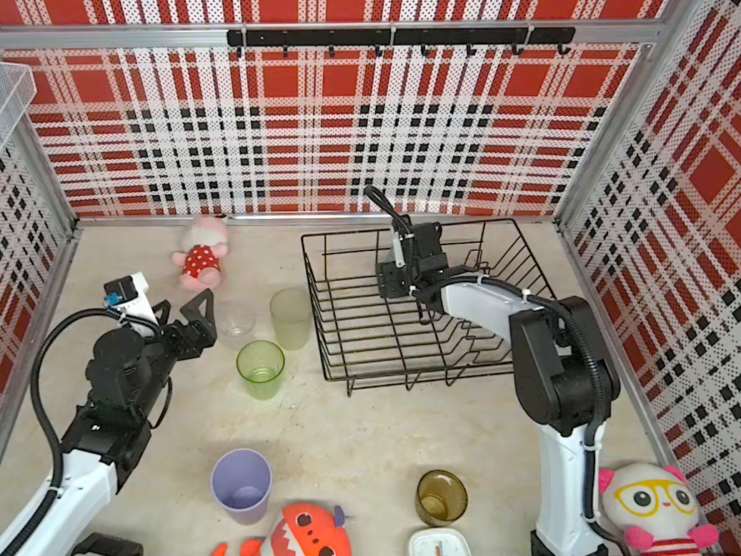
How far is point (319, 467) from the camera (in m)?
0.874
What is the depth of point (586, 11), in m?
0.902
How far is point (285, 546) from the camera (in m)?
0.717
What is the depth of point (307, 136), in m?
1.128
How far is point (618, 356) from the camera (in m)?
1.060
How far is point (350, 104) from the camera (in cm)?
106.3
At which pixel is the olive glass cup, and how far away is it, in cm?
(441, 499), 83.4 cm
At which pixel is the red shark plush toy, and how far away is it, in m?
(311, 546), 0.710 m
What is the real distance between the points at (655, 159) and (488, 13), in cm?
41.4
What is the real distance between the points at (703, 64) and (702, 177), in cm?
18.2
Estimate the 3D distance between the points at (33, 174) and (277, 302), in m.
0.610
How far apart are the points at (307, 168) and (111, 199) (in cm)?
47.3
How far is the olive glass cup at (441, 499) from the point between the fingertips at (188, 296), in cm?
51.3
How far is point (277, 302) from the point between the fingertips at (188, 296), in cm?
20.9
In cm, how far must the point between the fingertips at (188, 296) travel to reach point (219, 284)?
29.2
